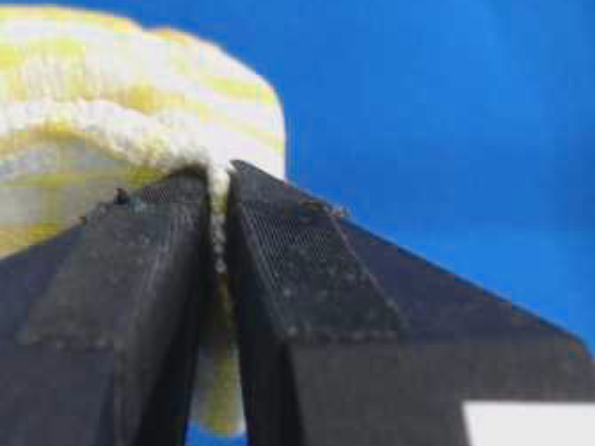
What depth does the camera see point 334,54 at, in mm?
260 mm.
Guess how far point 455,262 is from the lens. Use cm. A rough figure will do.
25 cm.
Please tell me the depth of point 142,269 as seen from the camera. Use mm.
102 mm.
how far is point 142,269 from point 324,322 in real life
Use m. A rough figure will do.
0.02 m.
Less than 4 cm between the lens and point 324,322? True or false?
False.
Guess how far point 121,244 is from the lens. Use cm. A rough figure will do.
11 cm.
